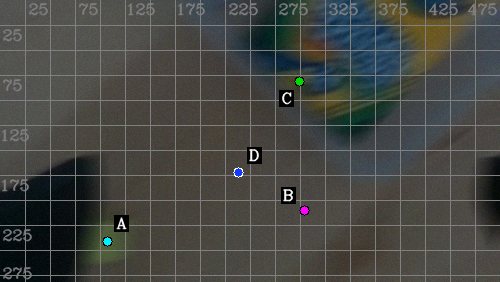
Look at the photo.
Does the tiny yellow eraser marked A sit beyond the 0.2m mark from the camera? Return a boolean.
true
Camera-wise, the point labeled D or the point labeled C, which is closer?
the point labeled C
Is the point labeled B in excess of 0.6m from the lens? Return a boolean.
false
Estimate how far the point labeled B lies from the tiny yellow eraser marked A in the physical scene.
0.105m
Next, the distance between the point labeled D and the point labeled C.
0.066m
